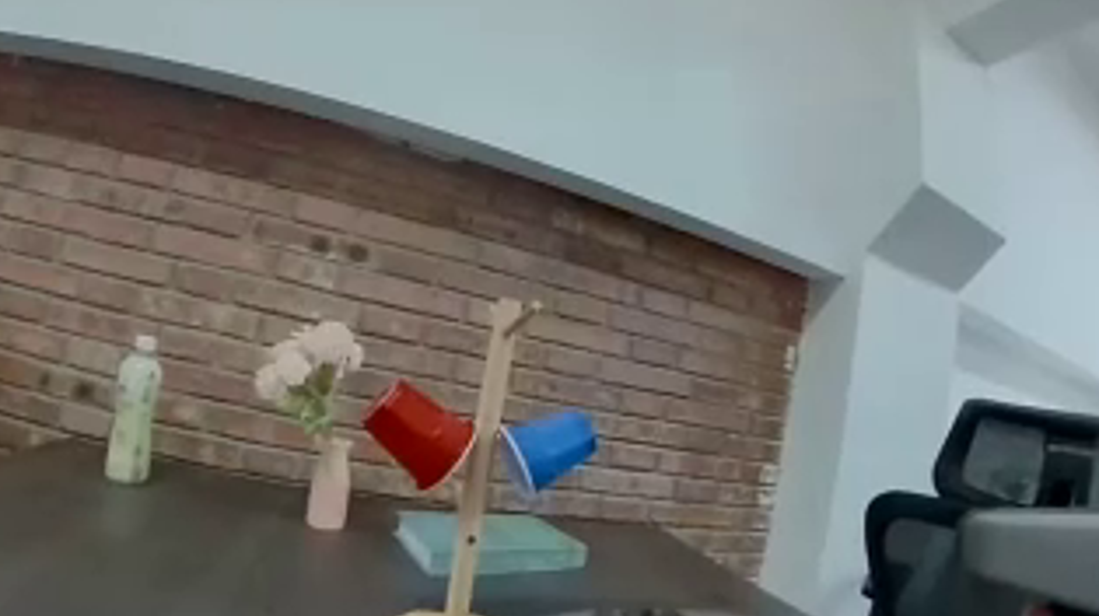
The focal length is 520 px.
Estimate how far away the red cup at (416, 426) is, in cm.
42.2
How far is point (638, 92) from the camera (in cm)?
102.0
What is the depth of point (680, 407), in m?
1.193
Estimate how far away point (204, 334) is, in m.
0.804
